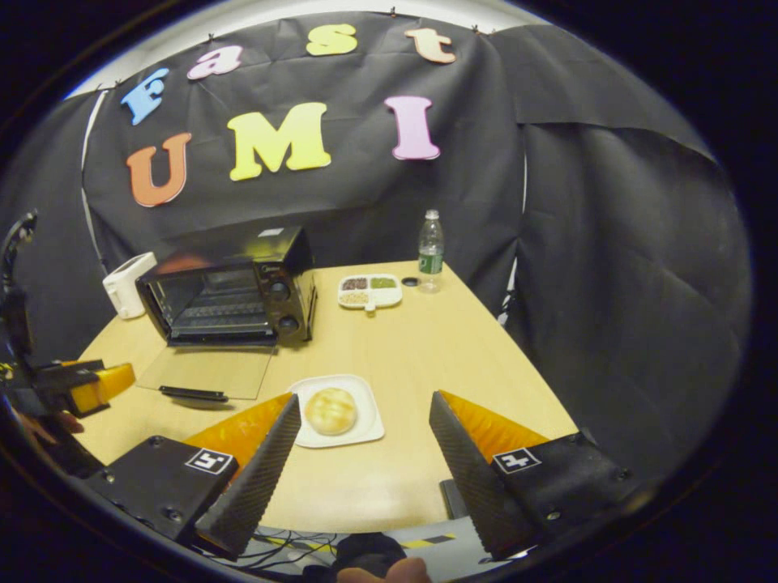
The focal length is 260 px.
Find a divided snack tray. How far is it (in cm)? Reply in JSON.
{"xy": [374, 286], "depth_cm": 64.4}
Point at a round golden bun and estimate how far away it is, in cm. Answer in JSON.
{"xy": [331, 411], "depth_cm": 30.5}
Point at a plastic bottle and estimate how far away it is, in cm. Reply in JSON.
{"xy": [431, 236], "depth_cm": 56.2}
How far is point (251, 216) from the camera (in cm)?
81.4
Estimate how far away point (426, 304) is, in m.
0.578
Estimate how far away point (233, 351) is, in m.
0.468
